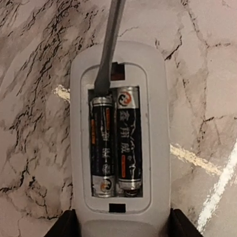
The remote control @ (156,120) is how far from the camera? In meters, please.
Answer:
0.083 meters.
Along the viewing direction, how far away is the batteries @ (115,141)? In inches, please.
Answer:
3.3 inches.
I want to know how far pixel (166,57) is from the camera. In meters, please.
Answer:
0.105 meters.
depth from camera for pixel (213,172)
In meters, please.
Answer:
0.096 meters.
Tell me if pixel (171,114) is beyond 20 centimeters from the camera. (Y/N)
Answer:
N.
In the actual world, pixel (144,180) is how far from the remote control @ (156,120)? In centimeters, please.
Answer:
2.5 centimeters.
